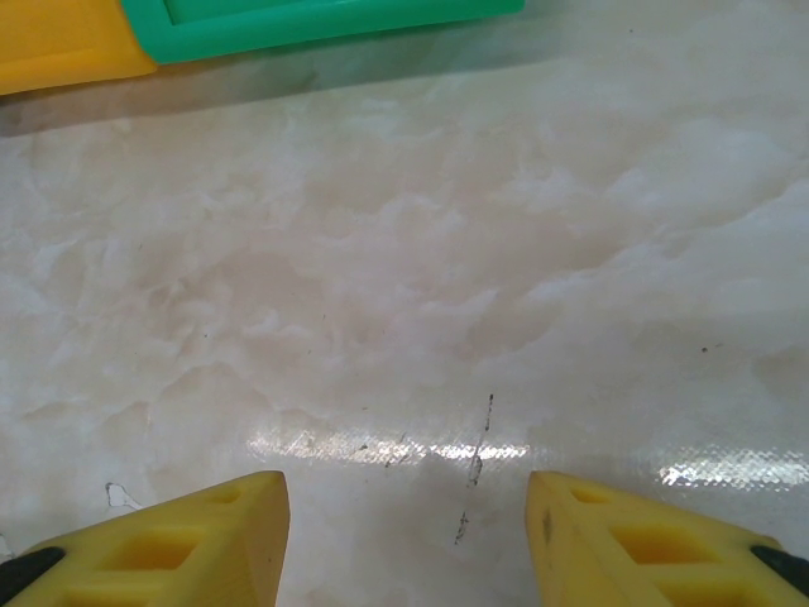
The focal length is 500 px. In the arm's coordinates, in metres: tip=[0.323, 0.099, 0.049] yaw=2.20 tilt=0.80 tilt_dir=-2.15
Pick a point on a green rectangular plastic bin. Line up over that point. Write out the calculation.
Green rectangular plastic bin: at (175, 30)
Where the gripper would land: (457, 484)
Offset right in the image ≈ -0.074 m
Offset up in the image ≈ 0.132 m
Image right, in the arm's axes = (cos(yaw), sin(yaw)) = (cos(2.20), sin(2.20)) = (-0.589, 0.808)
Image up, in the arm's axes = (-sin(yaw), cos(yaw)) = (-0.808, -0.589)
Move = offset right * image right + offset up * image up = -0.074 * (-0.589, 0.808) + 0.132 * (-0.808, -0.589) = (-0.063, -0.138) m
New position = tip + move = (0.323, 0.099) + (-0.063, -0.138) = (0.260, -0.039) m
Length of the move = sqrt((-0.063)^2 + (-0.138)^2) = 0.152 m
Lined up already (within 0.02 m)? 0.152 >= 0.02, so no
